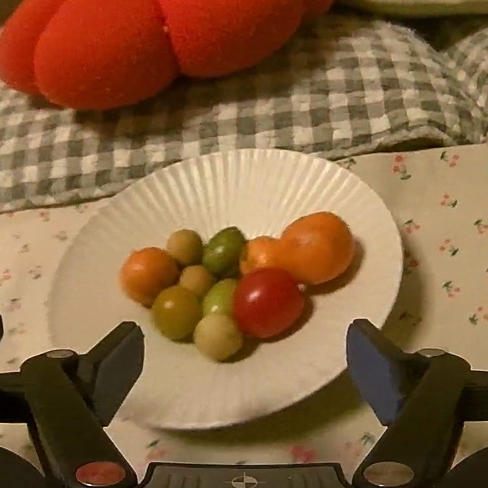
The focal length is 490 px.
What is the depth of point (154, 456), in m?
0.229
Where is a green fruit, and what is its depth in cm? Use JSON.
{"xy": [177, 312], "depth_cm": 26.6}
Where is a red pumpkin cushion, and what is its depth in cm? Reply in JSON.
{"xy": [167, 15], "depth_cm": 35.8}
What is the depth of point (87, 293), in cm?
29.1
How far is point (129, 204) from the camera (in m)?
0.339
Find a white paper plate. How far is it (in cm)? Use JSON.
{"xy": [246, 186], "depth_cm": 33.8}
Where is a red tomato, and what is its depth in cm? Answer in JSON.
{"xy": [269, 302], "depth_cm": 24.8}
